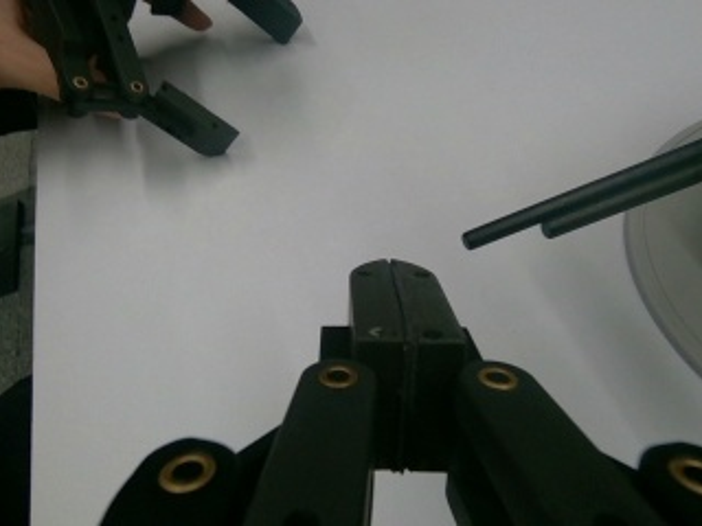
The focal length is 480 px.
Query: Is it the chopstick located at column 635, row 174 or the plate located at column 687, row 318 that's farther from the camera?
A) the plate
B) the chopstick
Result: A
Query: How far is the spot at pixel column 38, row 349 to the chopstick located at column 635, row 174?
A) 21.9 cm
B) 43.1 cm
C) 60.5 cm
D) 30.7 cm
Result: A
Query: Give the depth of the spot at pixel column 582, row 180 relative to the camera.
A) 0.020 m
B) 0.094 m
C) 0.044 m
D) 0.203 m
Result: D
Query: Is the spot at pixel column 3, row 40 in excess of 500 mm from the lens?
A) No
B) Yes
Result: A
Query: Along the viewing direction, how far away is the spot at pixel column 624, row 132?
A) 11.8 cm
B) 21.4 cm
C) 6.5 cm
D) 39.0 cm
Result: B
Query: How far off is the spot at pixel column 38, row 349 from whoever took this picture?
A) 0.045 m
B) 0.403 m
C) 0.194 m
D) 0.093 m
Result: C
